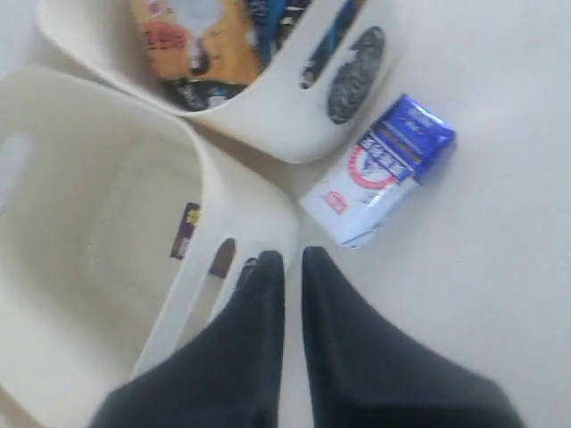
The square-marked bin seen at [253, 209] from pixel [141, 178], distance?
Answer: roughly 214 millimetres
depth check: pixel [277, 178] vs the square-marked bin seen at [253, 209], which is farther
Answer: pixel [277, 178]
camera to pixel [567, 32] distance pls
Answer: roughly 297 millimetres
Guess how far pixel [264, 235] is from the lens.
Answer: roughly 286 millimetres
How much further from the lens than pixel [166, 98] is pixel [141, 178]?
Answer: roughly 98 millimetres
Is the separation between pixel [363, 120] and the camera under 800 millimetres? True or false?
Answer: true
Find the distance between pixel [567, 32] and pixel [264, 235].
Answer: roughly 245 millimetres
